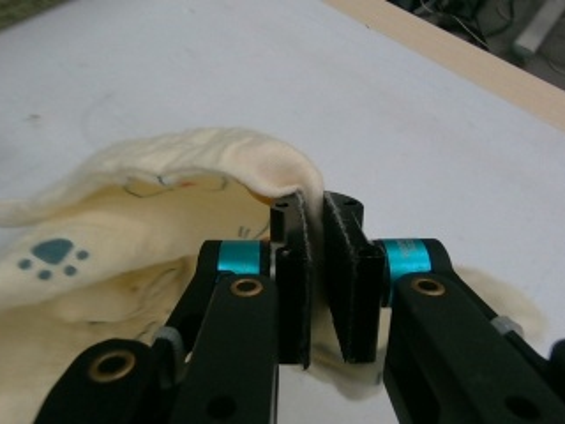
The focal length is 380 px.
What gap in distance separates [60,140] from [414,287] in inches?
9.57

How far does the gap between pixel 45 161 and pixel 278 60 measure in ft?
0.57

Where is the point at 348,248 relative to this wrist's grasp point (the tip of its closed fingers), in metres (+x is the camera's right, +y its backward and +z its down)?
(0.008, 0.029, -0.001)

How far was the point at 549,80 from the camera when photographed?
4.225 feet

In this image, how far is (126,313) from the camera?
0.550 feet

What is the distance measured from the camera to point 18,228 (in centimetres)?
20.3

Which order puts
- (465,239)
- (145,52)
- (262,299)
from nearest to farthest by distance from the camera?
(262,299), (465,239), (145,52)

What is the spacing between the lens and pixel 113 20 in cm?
30.9

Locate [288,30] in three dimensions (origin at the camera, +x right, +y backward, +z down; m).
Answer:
(0.005, -0.309, -0.146)

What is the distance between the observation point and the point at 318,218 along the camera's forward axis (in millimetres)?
108

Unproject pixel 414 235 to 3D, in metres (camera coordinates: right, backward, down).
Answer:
(0.072, -0.212, 0.013)

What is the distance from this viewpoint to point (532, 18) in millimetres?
1420

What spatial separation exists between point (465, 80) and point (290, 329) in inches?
10.58

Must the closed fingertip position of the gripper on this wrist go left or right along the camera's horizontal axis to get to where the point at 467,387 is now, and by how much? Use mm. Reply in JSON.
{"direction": "right", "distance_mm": 17}

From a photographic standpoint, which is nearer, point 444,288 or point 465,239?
point 444,288

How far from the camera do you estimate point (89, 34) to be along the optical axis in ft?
0.98

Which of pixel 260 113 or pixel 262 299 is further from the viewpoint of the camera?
pixel 260 113

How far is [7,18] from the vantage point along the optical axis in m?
0.29

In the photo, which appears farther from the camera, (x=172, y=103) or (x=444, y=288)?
(x=172, y=103)

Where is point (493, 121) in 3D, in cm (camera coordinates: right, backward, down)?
(14.2, -26.1, -6.1)

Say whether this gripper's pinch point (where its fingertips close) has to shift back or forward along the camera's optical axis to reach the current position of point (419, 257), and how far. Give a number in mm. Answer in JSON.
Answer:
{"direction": "back", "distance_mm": 29}

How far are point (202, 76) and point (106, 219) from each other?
154 mm

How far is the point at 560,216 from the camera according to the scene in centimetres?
22.3

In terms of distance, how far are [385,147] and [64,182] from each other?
194 mm

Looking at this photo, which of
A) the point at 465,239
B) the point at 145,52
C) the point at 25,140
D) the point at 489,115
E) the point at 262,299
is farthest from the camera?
the point at 145,52

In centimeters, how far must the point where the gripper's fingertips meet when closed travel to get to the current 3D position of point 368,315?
3.6

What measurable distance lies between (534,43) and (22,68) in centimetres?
151.4
